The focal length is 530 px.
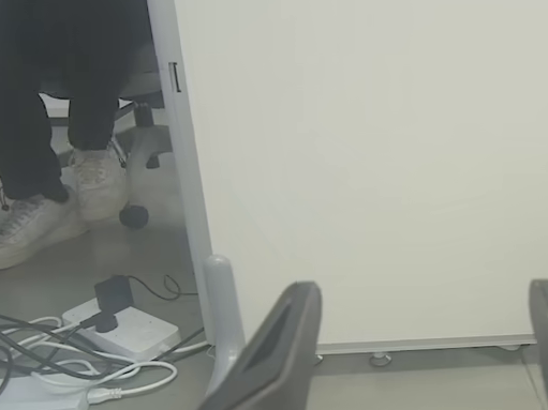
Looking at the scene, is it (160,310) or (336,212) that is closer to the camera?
(336,212)

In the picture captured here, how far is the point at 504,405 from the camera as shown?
732 mm

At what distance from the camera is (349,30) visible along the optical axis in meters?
0.64

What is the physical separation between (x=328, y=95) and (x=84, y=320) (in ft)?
2.13

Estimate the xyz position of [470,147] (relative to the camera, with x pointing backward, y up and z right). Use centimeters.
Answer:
(-67.4, 7.9, 25.6)

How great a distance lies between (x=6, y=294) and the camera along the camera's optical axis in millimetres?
1276

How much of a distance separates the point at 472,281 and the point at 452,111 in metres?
0.27

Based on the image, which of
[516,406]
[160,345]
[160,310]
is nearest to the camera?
[516,406]

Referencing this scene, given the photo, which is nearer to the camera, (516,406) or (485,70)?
(485,70)

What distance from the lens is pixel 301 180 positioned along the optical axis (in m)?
0.72

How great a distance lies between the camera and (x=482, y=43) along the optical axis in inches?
24.36

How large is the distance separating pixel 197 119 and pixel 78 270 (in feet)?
2.51

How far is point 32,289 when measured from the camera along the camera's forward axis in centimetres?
128.2

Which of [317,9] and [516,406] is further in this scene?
[516,406]

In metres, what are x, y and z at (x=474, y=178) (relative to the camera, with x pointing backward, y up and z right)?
(-0.690, 0.038, 0.269)

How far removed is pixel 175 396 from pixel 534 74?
0.72m

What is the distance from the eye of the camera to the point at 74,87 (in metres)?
1.36

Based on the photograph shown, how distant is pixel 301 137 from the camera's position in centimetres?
69.9

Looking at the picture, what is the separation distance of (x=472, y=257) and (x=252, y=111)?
1.207ft

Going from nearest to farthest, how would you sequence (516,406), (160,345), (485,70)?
(485,70)
(516,406)
(160,345)

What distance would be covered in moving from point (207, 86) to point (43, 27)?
30.01 inches

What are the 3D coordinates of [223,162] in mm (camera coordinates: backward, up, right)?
(-726, 54, -61)

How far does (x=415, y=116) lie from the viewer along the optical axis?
0.67 metres
